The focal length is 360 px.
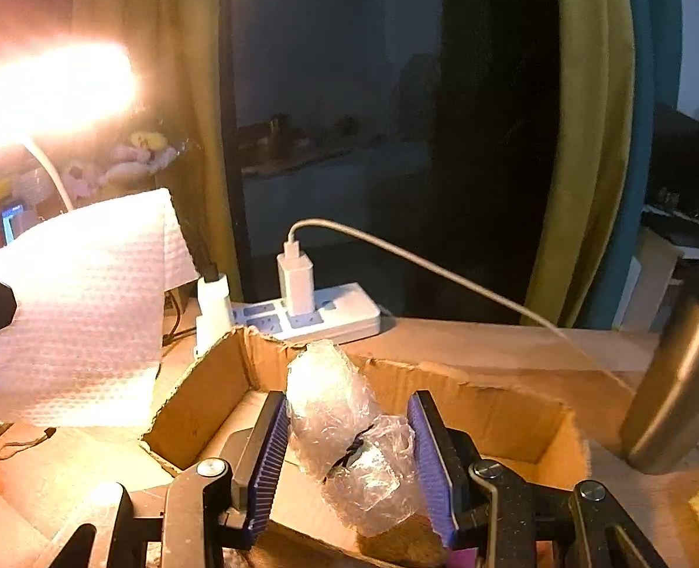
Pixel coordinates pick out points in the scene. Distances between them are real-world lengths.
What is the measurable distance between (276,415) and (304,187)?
25.51 inches

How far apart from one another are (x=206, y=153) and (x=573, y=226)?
72.0cm

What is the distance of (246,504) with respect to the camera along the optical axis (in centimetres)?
6.7

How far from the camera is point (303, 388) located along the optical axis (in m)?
0.11

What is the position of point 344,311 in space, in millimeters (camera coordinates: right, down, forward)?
(-5, 29, 376)

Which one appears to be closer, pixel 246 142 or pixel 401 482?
pixel 401 482

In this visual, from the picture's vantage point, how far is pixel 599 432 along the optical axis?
9.51 inches

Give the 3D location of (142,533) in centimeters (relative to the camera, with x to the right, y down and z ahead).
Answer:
(-4.7, 5.6, 5.7)

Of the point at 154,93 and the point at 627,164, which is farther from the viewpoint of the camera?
the point at 627,164

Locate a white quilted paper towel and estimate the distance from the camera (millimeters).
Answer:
(78,314), 116 millimeters

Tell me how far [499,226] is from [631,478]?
692mm

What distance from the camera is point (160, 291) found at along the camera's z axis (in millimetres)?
141

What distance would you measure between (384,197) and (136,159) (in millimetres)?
511

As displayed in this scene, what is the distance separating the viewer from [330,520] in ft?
0.66

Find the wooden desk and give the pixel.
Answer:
(481, 341)

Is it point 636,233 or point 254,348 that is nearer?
point 254,348

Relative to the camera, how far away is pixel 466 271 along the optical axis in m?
0.86

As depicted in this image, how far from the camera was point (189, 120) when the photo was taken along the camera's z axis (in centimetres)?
39.1

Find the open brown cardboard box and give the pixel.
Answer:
[500, 408]

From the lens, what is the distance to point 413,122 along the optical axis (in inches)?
26.97
